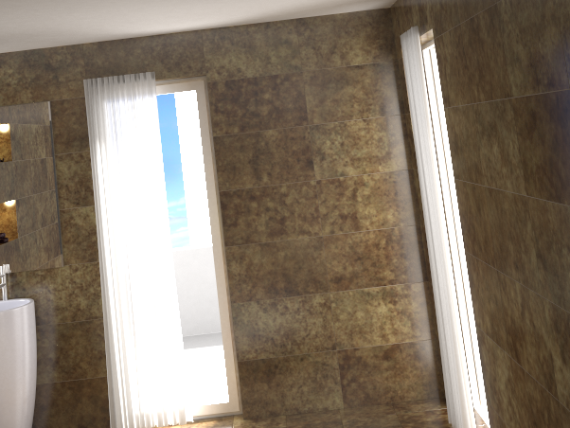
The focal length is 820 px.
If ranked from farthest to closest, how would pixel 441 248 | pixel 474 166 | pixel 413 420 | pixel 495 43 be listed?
pixel 413 420
pixel 441 248
pixel 474 166
pixel 495 43

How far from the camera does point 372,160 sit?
17.8ft

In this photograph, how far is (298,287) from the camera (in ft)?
18.0

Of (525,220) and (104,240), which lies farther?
(104,240)

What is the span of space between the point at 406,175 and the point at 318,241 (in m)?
0.71

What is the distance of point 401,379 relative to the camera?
555cm

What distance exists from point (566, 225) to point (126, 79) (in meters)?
3.36

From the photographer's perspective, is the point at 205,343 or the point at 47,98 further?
the point at 205,343

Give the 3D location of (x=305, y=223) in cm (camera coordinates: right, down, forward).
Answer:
(13, 5, 545)

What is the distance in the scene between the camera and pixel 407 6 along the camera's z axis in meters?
4.72

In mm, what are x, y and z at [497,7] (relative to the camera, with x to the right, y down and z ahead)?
(796, -762, 2999)

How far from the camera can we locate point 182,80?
5467 millimetres

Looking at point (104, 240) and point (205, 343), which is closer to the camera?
point (104, 240)

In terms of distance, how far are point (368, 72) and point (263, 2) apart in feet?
3.69

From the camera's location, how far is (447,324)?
4.77m

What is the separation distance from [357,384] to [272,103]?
1849 millimetres

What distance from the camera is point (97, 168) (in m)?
5.35

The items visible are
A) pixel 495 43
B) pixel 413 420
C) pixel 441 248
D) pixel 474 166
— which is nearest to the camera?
pixel 495 43

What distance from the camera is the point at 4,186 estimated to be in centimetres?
538

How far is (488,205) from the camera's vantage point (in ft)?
12.0

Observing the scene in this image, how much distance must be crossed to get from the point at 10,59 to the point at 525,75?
368 centimetres

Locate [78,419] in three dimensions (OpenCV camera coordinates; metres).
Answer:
(-1.32, 1.27, 5.54)

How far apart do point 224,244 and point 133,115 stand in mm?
1026
